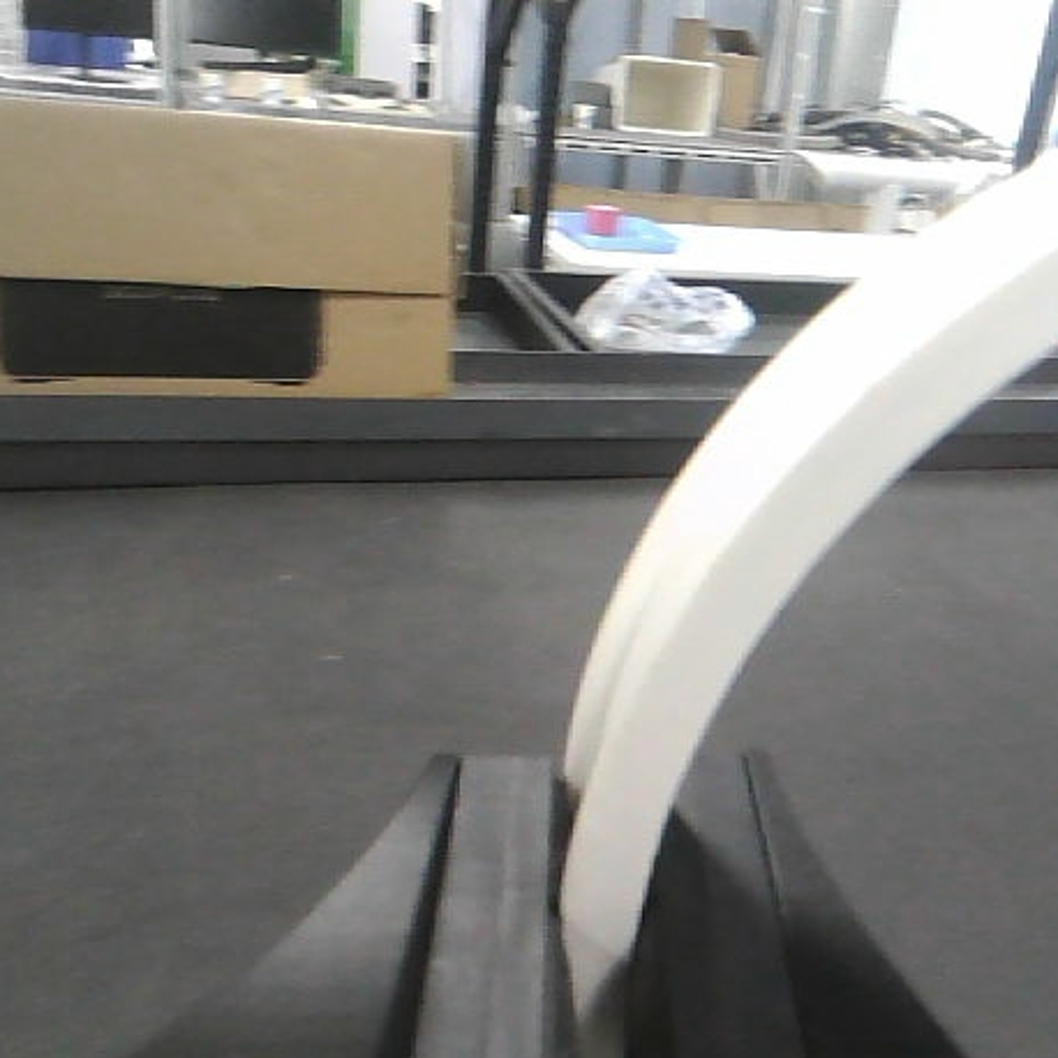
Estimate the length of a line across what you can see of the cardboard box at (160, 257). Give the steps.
Actual size ≈ 20.7 cm
Endpoints: (159, 392), (162, 112)
Size in the image = √((162 - 159)² + (392 - 112)²) = 280 px
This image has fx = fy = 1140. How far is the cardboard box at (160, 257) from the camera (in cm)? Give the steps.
Distance from the camera = focal length × actual size / size in the image = 1140 × 20.7 / 280 = 84.3 cm
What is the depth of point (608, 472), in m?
1.019
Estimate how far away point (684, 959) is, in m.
0.080
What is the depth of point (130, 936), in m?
0.491
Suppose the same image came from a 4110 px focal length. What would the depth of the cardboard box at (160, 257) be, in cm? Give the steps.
Distance from the camera = focal length × actual size / size in the image = 4110 × 20.7 / 280 = 303.8 cm
